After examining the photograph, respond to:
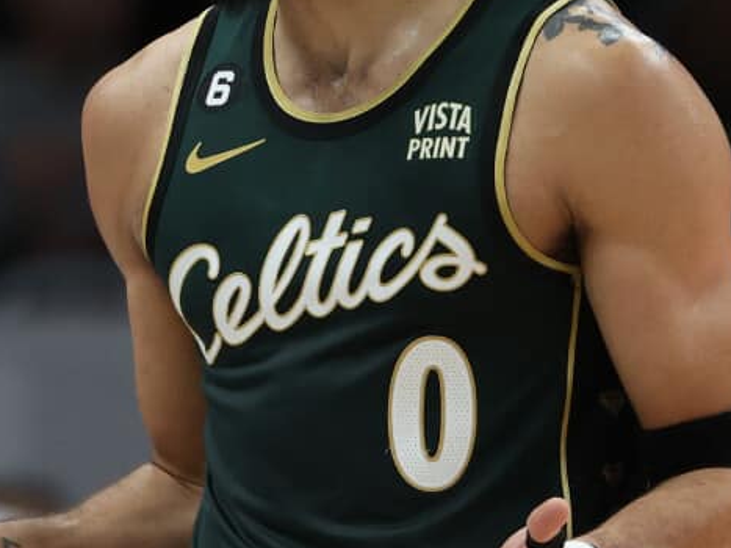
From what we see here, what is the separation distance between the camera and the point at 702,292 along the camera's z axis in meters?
7.94

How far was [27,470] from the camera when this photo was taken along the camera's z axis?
57.5 ft

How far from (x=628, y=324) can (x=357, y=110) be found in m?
0.56

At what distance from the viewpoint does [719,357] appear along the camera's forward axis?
26.0 feet

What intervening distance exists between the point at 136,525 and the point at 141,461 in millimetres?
8865

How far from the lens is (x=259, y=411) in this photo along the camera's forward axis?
8.21 m

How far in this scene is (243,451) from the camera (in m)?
8.27

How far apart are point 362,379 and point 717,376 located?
0.45m

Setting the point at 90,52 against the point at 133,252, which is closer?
the point at 133,252

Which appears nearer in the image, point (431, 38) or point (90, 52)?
point (431, 38)

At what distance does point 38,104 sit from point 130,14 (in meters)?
0.73

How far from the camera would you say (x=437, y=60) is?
8249 millimetres

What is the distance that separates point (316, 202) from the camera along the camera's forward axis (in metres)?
8.17

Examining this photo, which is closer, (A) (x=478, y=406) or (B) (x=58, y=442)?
(A) (x=478, y=406)

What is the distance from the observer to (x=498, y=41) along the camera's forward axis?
26.9 feet

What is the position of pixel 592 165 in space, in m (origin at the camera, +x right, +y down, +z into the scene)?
(0.28, -0.13, 7.90)

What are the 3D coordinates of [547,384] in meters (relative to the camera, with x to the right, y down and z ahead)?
(0.23, 0.14, 8.08)

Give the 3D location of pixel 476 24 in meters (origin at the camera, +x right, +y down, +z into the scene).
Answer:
(0.14, -0.32, 8.28)

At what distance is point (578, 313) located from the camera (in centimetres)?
814

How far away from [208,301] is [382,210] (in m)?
0.37

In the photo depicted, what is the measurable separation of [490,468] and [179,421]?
3.83ft
